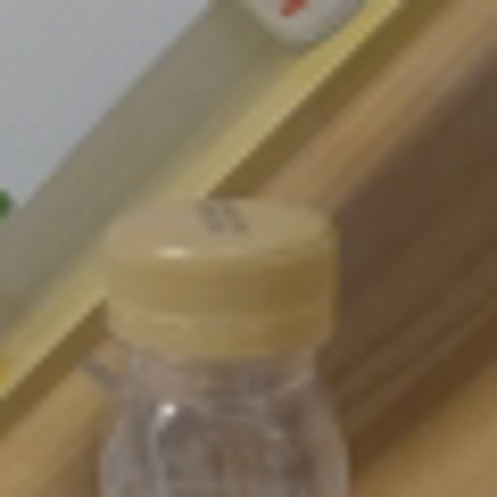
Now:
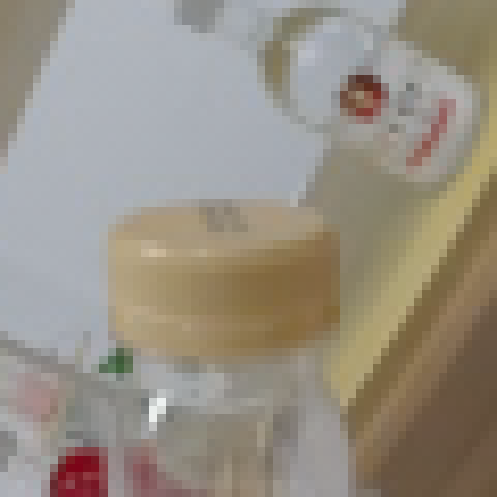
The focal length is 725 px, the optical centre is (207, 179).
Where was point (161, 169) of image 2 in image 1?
[15, 55]
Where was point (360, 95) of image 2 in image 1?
out of view
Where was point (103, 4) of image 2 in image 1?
out of view
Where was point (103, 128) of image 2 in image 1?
out of view
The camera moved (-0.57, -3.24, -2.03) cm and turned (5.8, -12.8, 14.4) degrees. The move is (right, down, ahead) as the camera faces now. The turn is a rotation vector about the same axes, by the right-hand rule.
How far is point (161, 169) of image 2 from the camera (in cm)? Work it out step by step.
Match in image 1: (15, 55)
Lens distortion: too large to triangulate
Depth by eye ≈ 212.1 cm
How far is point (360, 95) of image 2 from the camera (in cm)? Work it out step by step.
Match in image 1: out of view, so can't triangulate
Depth by eye ≈ 20.6 cm
